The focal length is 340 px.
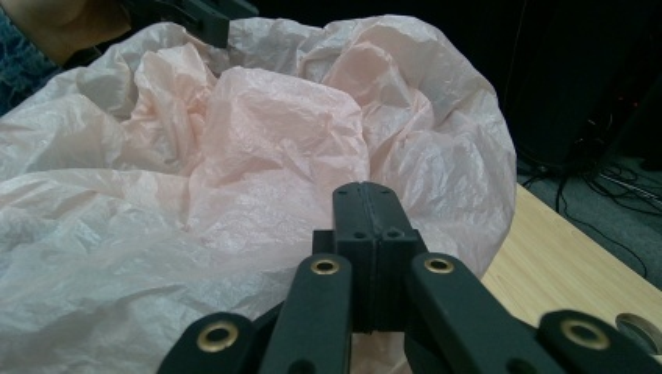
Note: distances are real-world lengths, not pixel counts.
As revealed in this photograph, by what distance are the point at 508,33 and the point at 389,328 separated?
1.616 meters

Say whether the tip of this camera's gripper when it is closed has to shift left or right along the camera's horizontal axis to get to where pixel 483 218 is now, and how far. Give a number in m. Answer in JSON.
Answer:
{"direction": "right", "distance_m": 0.055}

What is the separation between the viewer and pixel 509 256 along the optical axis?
1.517 ft

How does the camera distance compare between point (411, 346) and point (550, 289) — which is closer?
point (411, 346)

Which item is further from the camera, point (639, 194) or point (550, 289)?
point (639, 194)

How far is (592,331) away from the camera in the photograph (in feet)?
0.181

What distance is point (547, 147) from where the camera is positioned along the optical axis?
155.0 centimetres

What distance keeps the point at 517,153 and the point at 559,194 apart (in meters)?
0.263

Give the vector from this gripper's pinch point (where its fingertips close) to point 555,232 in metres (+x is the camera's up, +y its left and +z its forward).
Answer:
(-0.059, -0.327, 0.389)

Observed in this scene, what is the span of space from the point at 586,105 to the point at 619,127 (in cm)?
18.3

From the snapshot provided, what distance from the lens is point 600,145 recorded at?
4.986ft

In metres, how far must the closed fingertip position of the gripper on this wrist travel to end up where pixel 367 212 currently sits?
0.019

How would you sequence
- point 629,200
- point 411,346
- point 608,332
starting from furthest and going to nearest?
point 629,200
point 411,346
point 608,332

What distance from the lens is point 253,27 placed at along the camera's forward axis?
0.248 meters

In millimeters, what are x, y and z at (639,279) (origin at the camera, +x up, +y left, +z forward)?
(-121, -408, 443)

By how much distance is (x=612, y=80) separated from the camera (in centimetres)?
129.9

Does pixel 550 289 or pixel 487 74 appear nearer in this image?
pixel 550 289

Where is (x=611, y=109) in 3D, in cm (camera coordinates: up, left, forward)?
(33.4, -119.7, 142.9)

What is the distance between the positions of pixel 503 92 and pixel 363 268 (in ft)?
5.609

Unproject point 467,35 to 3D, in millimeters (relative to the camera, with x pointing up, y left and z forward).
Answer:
(646, -581, 1418)

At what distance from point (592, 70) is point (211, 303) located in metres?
1.692

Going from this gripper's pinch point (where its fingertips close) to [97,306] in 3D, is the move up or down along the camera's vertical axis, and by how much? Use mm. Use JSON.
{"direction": "down", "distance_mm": 25}

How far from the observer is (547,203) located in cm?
151.6

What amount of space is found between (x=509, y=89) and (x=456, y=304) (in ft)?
5.674

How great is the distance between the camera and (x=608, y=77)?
1296 mm

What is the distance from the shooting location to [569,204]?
1512 mm

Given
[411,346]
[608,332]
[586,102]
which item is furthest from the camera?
[586,102]
